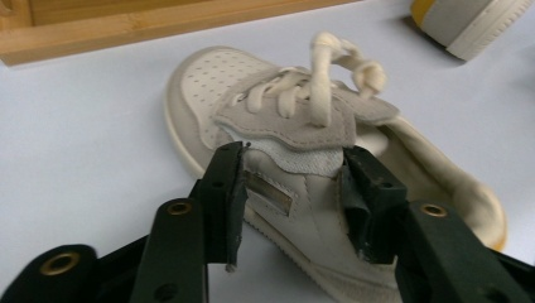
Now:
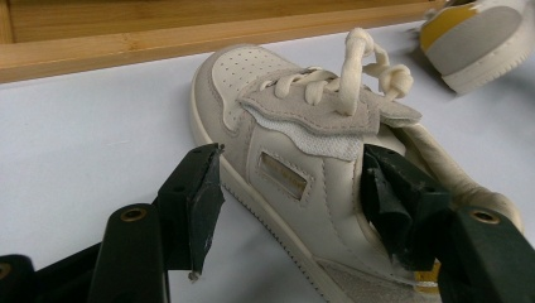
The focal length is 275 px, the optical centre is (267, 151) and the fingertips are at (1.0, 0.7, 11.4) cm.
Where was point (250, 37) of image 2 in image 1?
[248, 12]
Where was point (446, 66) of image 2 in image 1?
[442, 38]
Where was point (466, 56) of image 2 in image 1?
[458, 21]
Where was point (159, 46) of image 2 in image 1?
[161, 24]
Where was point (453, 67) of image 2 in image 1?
[449, 36]
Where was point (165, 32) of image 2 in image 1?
[167, 10]
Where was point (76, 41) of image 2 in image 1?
[85, 22]
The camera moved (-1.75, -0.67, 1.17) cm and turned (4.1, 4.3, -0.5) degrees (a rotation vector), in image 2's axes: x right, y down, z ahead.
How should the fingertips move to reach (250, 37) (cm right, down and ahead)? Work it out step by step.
In image 1: (248, 12)
Lens distortion: small
With the camera's turn undone = (248, 12) rotated by (-4.1, -4.3, 0.5) degrees = (229, 35)
Parallax in x = 229 − 250 = -21 px
Pixels from centre = 229 − 267 = -38 px
Depth = (focal length × move right − pixels from centre × move ahead) / parallax = (275 × (-1.75) − (-38) × 1.17) / (-21) = (-481.25 − (-44.46)) / (-21) = -436.79 / (-21) = 20.8 cm
Right of the camera = (x − centre x) × depth / focal length = (250 − 267) × 20.8 / 275 = -1.3 cm
Down from the camera = (y − centre y) × depth / focal length = (37 − 151) × 20.8 / 275 = -8.6 cm
Offset = (right, down, depth) − fingertips = (-1.3, -8.6, 20.8) − (1.0, 0.7, 11.4) = (-2.3, -9.3, 9.4) cm
Between the fingers? no
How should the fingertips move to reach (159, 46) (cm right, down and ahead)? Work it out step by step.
In image 1: (161, 24)
Lens distortion: small
With the camera's turn undone = (161, 24) rotated by (-4.1, -4.3, 0.5) degrees = (141, 43)
Parallax in x = 141 − 159 = -18 px
Pixels from centre = 141 − 267 = -126 px
Depth = (focal length × move right − pixels from centre × move ahead) / parallax = (275 × (-1.75) − (-126) × 1.17) / (-18) = (-481.25 − (-147.42)) / (-18) = -333.83 / (-18) = 18.5 cm
Right of the camera = (x − centre x) × depth / focal length = (159 − 267) × 18.5 / 275 = -7.3 cm
Down from the camera = (y − centre y) × depth / focal length = (46 − 151) × 18.5 / 275 = -7.1 cm
Offset = (right, down, depth) − fingertips = (-7.3, -7.1, 18.5) − (1.0, 0.7, 11.4) = (-8.3, -7.8, 7.1) cm
Between the fingers? no
